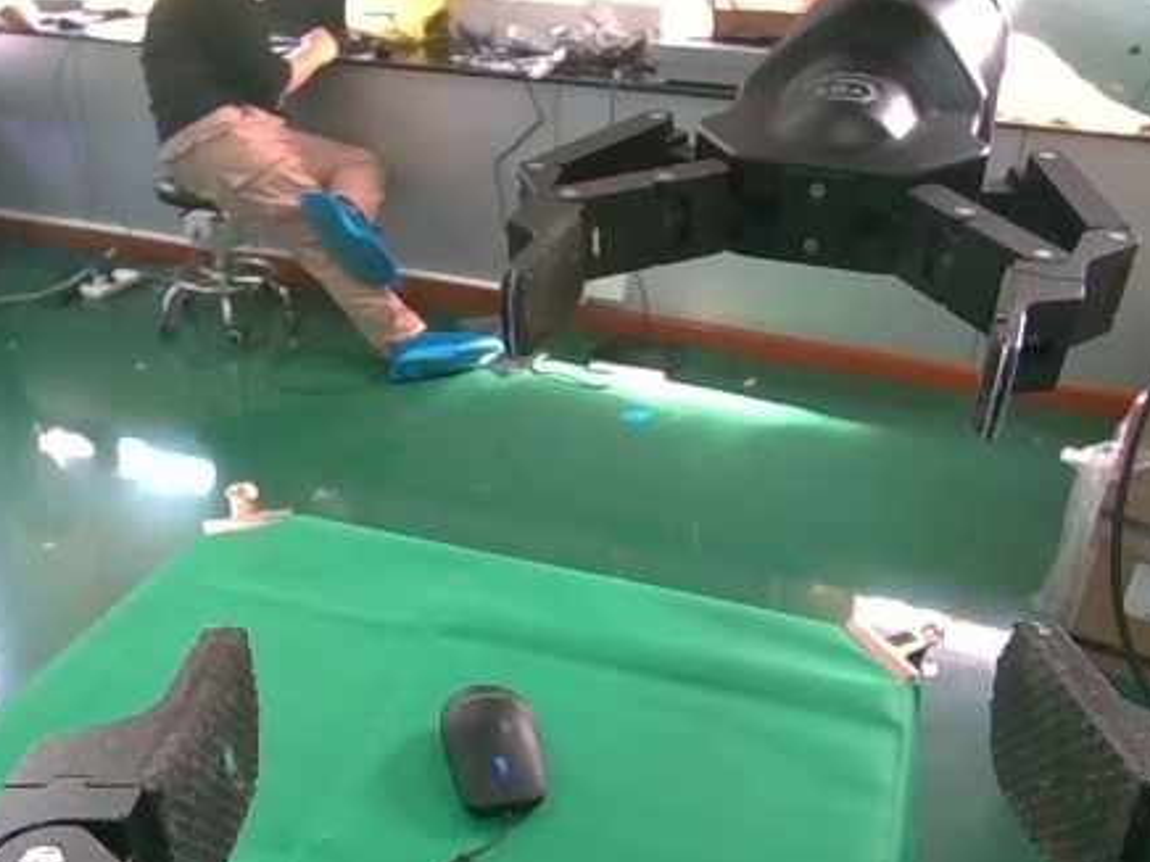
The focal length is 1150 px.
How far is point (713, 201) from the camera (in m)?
0.34
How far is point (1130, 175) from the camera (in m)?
2.92
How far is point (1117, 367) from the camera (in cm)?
319.4
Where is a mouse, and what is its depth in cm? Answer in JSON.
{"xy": [494, 747], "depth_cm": 74.2}
